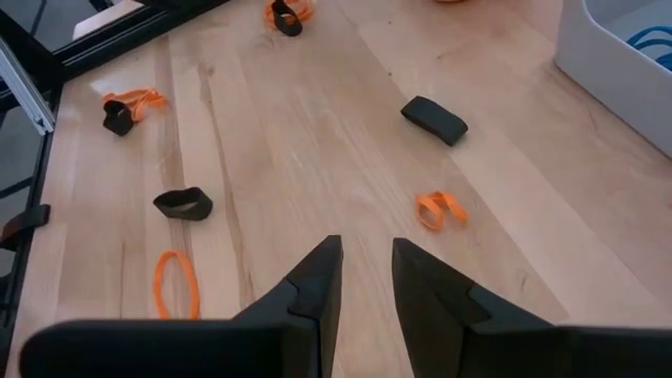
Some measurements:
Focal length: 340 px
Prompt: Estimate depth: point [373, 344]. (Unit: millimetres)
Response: About 222 millimetres

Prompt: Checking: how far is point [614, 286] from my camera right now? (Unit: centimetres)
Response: About 20.2 centimetres

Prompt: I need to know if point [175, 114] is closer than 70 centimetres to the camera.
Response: Yes

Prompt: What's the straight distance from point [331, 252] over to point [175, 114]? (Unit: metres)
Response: About 0.387 metres

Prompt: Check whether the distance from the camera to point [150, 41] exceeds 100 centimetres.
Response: No

